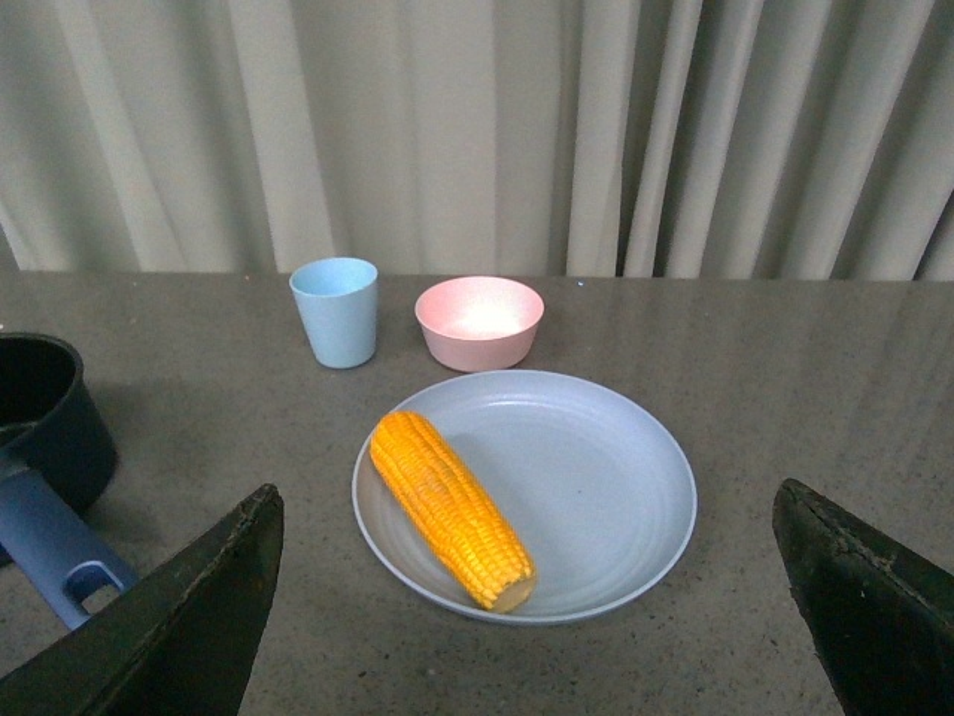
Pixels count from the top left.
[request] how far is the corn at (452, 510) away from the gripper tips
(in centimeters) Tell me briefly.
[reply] 25.0 centimetres in a straight line.
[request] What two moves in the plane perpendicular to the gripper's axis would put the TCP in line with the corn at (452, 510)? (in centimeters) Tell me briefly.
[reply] You'd move 2.3 centimetres to the left and 17.4 centimetres down.
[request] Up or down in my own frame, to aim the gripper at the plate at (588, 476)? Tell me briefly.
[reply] The gripper should go down.
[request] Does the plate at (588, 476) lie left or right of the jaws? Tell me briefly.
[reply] Confirmed: right.
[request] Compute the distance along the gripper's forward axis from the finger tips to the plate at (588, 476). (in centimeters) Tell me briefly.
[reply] 25.3 centimetres or so.
